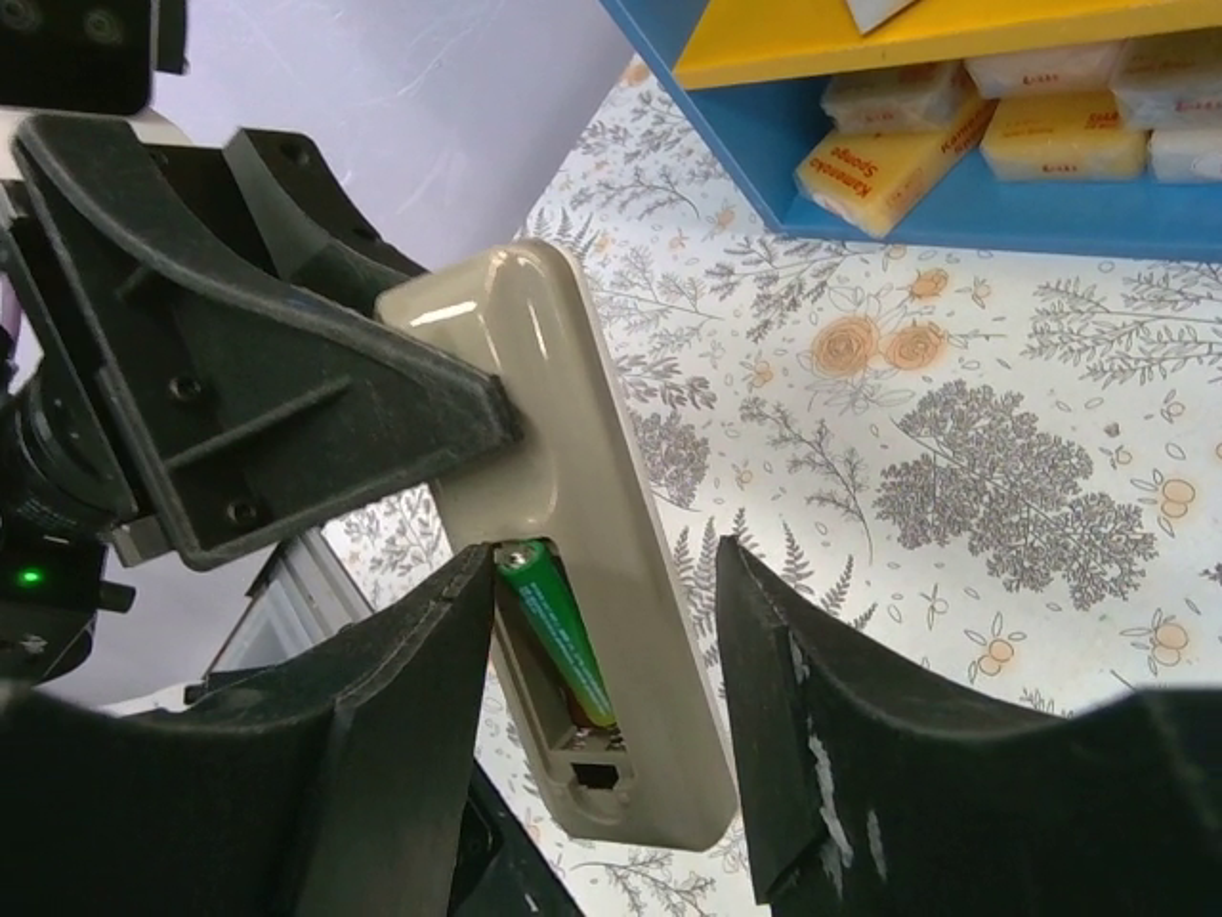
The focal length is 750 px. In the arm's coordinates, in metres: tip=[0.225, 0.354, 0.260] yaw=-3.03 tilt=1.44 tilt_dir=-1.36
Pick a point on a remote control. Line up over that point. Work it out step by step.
Remote control: pixel (592, 440)
Going straight down, the gripper lands at: (604, 563)
Gap right in the picture ≈ 0.010 m
Gap up in the picture ≈ 0.016 m
Picture right, in the arm's axes = (cos(yaw), sin(yaw)) = (cos(-3.03), sin(-3.03)) = (-0.994, -0.111)
Picture up, in the arm's axes = (-sin(yaw), cos(yaw)) = (0.111, -0.994)
Move = gap right * picture right + gap up * picture up = 0.010 * (-0.994, -0.111) + 0.016 * (0.111, -0.994) = (-0.008, -0.017) m
Target = tip + move = (0.225, 0.354) + (-0.008, -0.017) = (0.217, 0.337) m
Length of the move = sqrt((-0.008)^2 + (-0.017)^2) = 0.019 m
Lined up already (within 0.02 m)? 0.019 < 0.02, so yes
